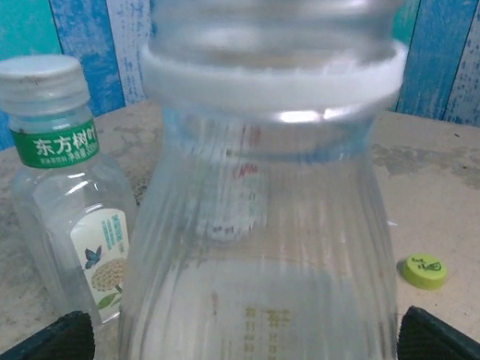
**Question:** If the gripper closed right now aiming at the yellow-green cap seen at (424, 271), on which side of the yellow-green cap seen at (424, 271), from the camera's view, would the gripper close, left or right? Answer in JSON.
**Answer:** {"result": "left"}

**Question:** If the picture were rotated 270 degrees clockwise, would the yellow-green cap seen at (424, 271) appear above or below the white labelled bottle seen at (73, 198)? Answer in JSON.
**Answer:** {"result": "above"}

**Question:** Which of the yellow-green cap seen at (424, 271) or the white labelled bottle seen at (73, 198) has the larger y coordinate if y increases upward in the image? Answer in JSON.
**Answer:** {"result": "the white labelled bottle"}

